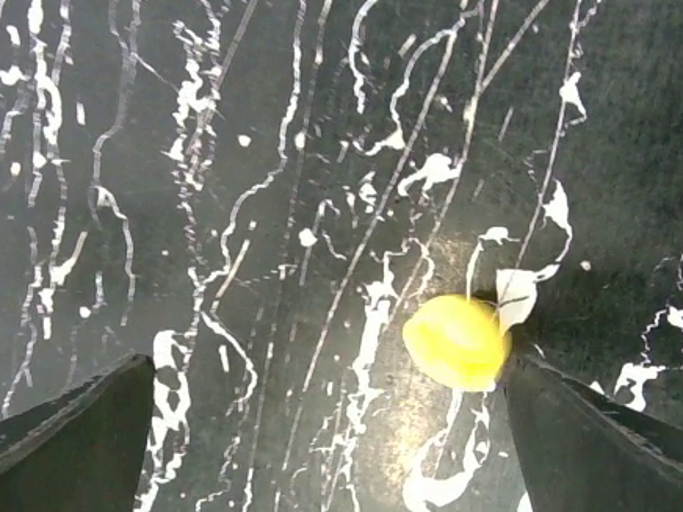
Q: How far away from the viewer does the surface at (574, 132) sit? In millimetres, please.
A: The surface at (574, 132) sits about 183 millimetres away.
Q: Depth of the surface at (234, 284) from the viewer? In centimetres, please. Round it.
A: Close to 25 centimetres.
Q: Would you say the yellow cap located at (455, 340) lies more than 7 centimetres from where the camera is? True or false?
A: True.
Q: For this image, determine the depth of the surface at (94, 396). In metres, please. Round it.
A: Maybe 0.11 metres.
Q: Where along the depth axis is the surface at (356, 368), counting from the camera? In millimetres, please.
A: Roughly 222 millimetres from the viewpoint.
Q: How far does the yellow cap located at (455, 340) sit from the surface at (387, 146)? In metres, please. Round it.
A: 0.07 metres or so.
